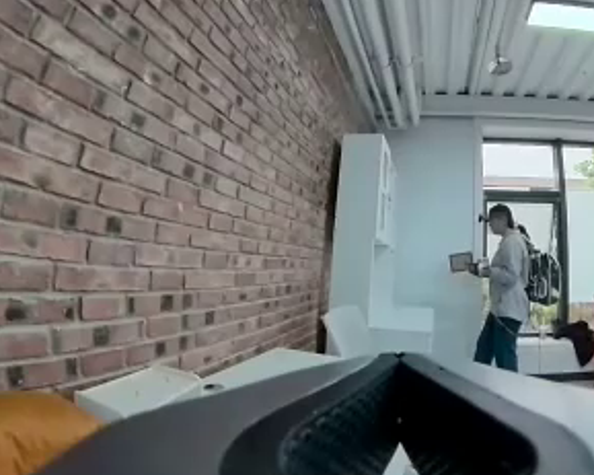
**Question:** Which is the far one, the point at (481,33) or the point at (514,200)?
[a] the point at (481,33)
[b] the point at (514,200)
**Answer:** [b]

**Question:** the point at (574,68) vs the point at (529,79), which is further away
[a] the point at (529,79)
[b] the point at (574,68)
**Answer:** [a]

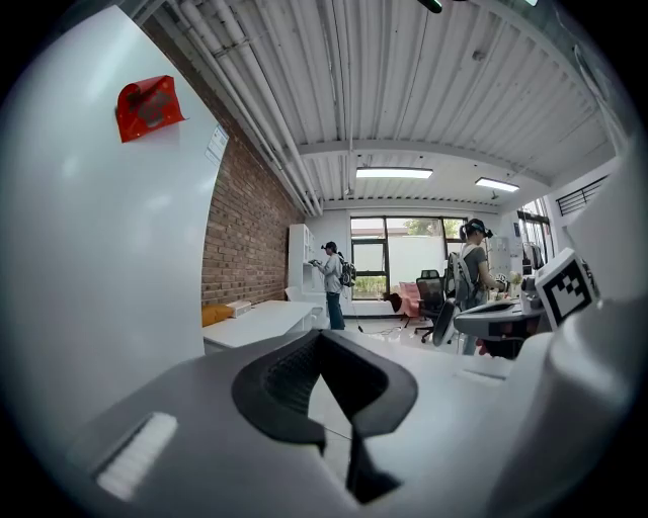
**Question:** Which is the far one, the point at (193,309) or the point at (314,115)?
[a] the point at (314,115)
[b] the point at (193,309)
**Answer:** [a]

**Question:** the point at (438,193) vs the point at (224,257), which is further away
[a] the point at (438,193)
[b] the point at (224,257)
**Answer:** [a]

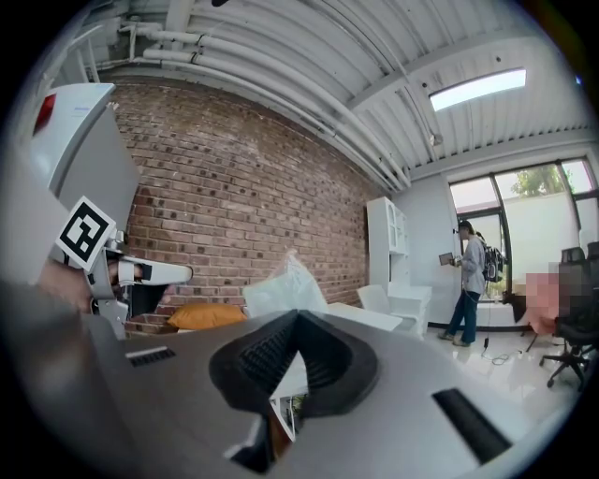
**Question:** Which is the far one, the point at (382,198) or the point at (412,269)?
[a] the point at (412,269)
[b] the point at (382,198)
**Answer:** [a]

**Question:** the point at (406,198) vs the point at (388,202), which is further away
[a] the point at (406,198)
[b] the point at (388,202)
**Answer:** [a]

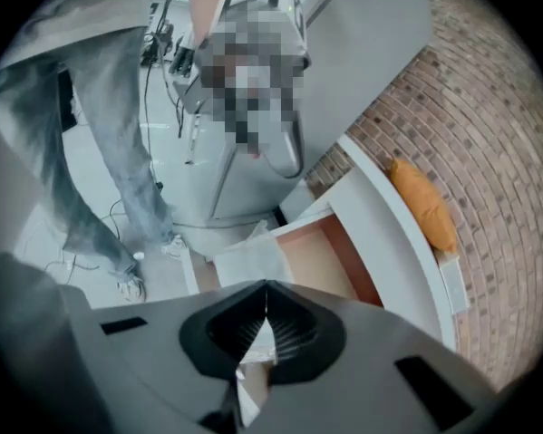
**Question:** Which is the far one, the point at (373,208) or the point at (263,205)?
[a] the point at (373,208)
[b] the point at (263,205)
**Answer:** [b]

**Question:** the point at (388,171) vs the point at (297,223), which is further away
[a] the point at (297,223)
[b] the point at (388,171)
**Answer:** [b]

